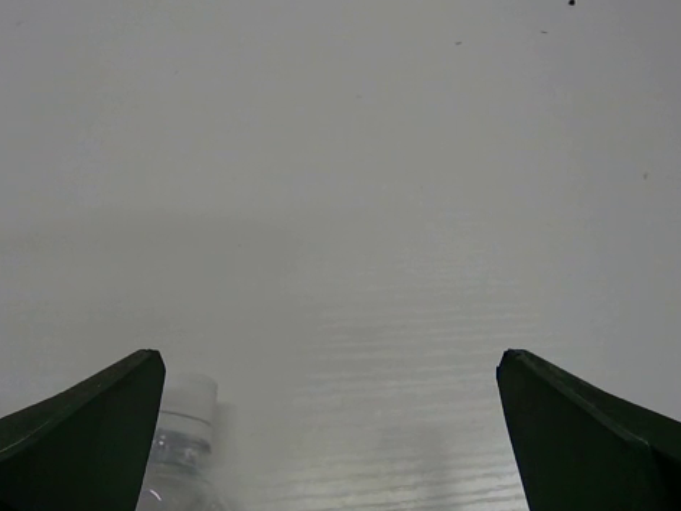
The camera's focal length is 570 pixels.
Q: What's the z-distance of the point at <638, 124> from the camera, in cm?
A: ~27.2 cm.
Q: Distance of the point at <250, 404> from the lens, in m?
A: ~0.210 m.
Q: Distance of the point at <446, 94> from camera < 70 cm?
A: Yes.
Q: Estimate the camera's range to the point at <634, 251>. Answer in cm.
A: ~24.0 cm.
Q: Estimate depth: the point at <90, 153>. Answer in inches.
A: ~10.5 in.
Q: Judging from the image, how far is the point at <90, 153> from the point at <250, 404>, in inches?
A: ~5.7 in.
